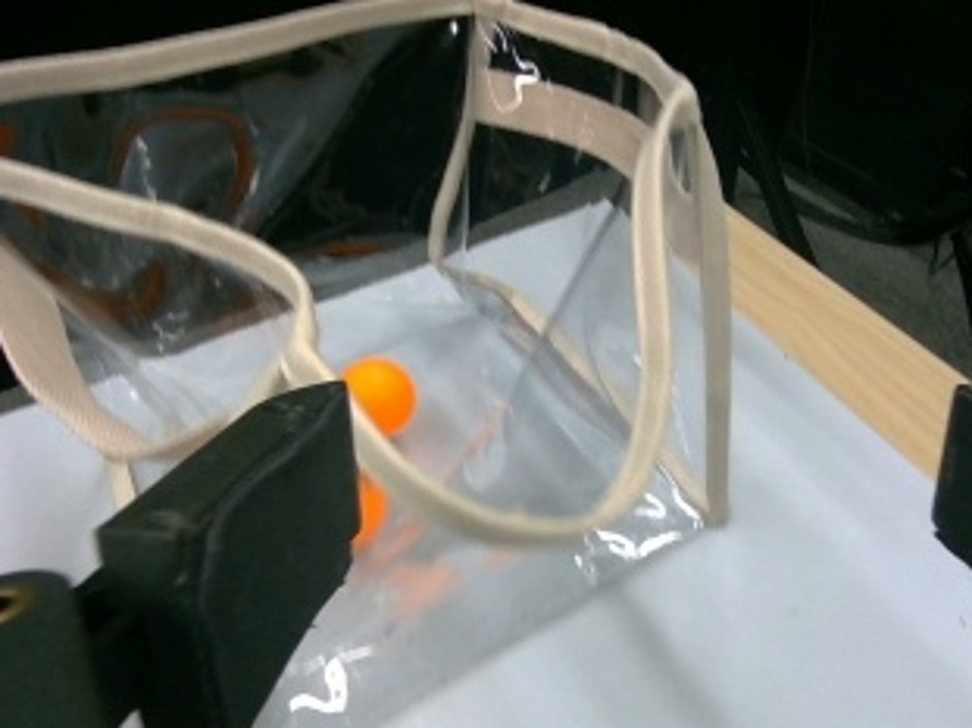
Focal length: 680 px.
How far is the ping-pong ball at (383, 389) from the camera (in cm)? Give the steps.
Real span ≈ 4.1 cm
Edge pixels: (356, 363), (412, 418)
Apparent span = √((412 − 356)² + (418 − 363)²) = 78 px
Depth = focal length × real span / apparent span = 680 × 4.1 / 78 = 35.7 cm
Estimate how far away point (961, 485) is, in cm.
8.8
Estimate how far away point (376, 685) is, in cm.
28.4
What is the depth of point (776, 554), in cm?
32.3
